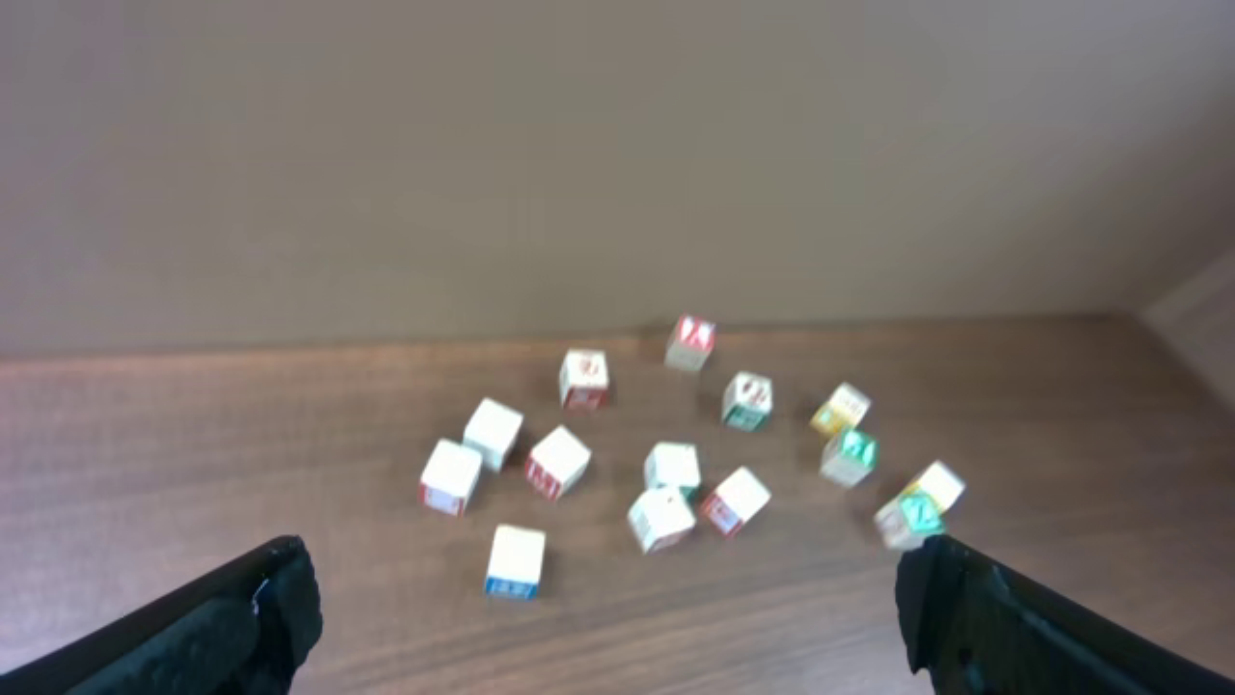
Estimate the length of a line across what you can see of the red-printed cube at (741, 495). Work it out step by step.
True size: about 4.5 cm
Endpoints: (713, 524), (758, 479)
Size in pixels = sqrt((758 - 713)^2 + (524 - 479)^2) = 64 px
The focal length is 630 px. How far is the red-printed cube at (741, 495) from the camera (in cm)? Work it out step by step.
Depth = focal length * true size / size in pixels = 630 * 4.5 / 64 = 44.3 cm
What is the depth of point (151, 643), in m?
0.063
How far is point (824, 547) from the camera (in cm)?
46.2
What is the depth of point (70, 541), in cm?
33.7
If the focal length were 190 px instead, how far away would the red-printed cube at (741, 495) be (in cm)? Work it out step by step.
Depth = focal length * true size / size in pixels = 190 * 4.5 / 64 = 13.4 cm
